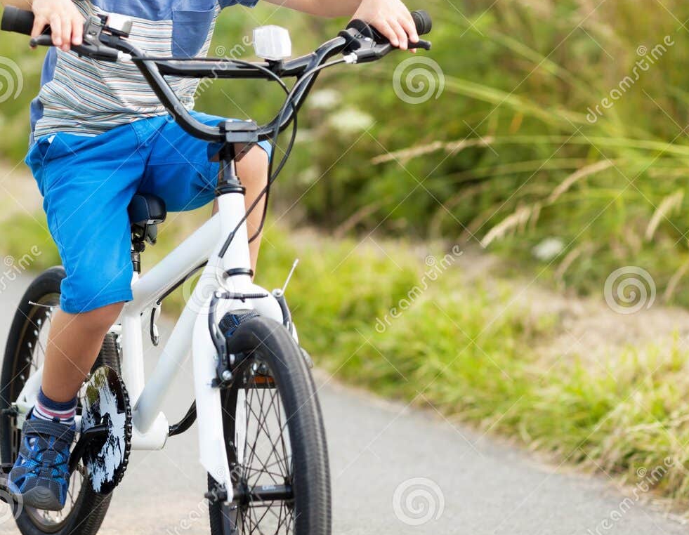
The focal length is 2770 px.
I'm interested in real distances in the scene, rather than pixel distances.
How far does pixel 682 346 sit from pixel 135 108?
3.92 meters

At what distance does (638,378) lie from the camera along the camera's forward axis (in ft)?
30.1

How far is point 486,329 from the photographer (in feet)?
34.3

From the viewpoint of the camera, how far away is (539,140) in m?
12.2

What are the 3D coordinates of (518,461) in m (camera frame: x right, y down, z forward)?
(0.56, 0.63, 9.00)

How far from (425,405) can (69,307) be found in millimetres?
4093

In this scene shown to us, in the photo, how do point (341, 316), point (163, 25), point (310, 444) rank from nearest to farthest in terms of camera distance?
point (310, 444), point (163, 25), point (341, 316)

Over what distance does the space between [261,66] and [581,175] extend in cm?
483

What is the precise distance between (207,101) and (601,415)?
6418 millimetres

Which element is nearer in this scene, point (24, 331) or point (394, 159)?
point (24, 331)

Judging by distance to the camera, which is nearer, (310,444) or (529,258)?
(310,444)

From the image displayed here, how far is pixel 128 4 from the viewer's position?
6.18m

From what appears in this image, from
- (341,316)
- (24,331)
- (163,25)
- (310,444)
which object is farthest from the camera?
(341,316)

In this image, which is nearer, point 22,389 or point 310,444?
point 310,444

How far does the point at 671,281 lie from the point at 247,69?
18.6ft

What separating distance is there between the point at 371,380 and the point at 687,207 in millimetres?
1491

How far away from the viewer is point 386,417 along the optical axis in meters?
9.98

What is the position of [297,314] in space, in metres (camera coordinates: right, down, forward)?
(-0.20, 0.20, 11.78)

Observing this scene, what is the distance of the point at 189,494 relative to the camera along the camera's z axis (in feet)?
27.2

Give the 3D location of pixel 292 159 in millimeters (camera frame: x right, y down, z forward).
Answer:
(-265, -549, 14098)

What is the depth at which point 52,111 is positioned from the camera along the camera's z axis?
6.45 meters

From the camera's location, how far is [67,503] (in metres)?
7.27

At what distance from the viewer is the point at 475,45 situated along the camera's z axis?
13346 mm
